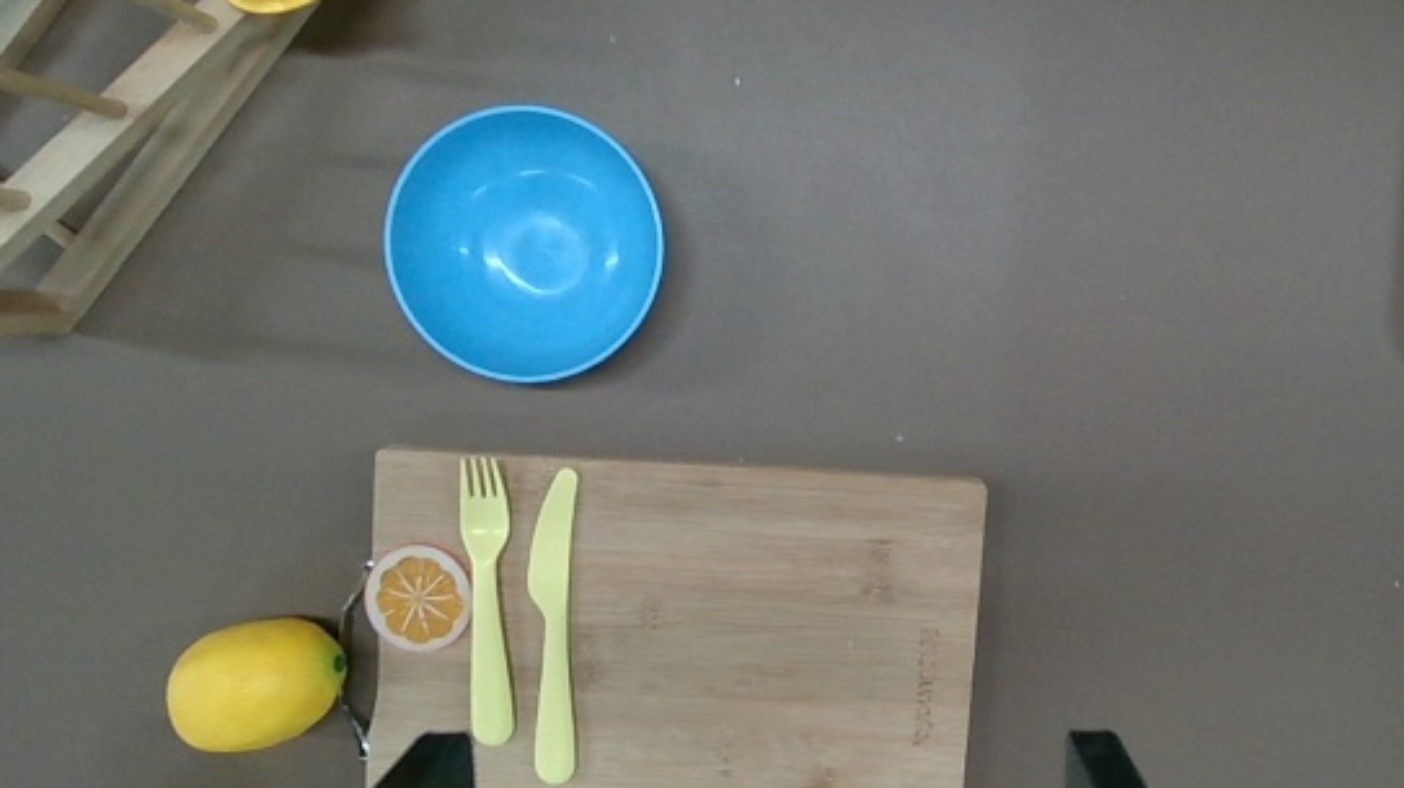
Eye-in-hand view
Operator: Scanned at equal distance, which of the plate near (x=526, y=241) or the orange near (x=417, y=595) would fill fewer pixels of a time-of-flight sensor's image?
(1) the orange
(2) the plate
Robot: 1
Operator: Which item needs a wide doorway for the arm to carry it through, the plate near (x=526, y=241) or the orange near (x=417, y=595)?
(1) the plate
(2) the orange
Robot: 1
